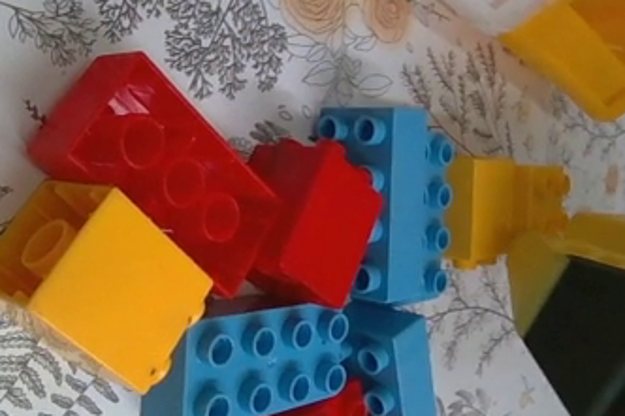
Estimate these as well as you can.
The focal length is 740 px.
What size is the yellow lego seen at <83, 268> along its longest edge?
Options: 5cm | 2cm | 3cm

5cm

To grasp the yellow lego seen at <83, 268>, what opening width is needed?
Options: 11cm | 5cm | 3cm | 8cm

3cm

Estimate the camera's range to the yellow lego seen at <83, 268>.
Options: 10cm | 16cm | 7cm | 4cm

16cm

